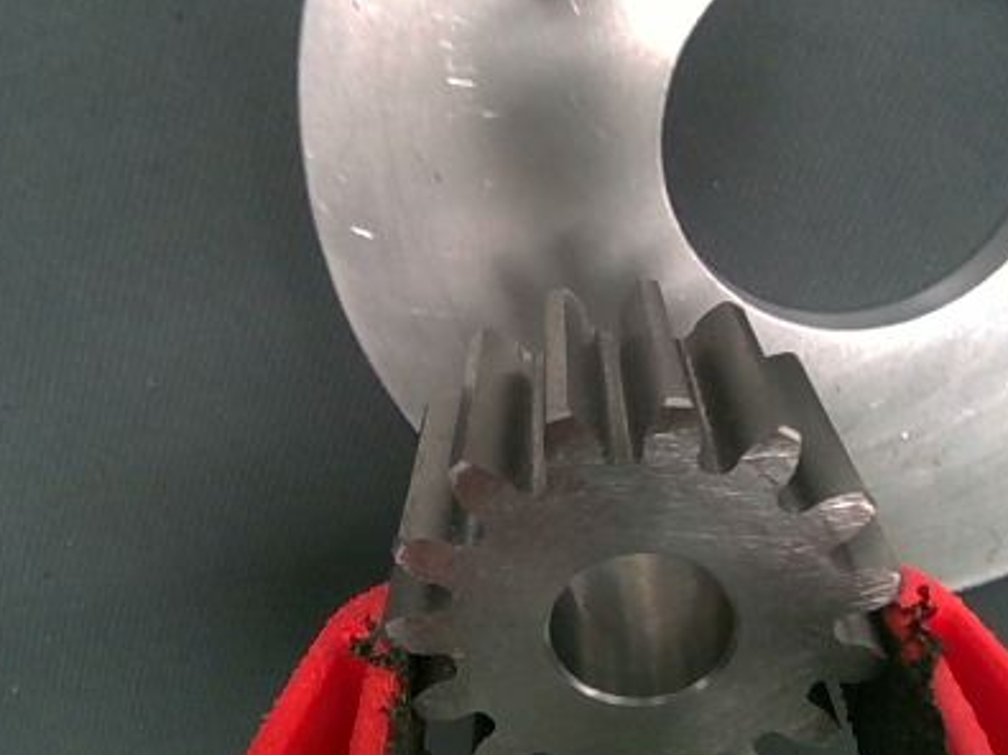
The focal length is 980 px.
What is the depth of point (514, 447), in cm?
7.9
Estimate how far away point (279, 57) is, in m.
0.119
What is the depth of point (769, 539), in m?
0.076
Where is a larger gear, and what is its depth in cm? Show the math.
Location: (682, 649)
Opposite edges: (410, 500), (886, 603)
Apparent size = sqrt((886 - 410)^2 + (603 - 500)^2) = 487 px
Actual size ≈ 3.9 cm
Distance from the camera = focal length * actual size / apparent size = 980 * 3.9 / 487 = 7.8 cm
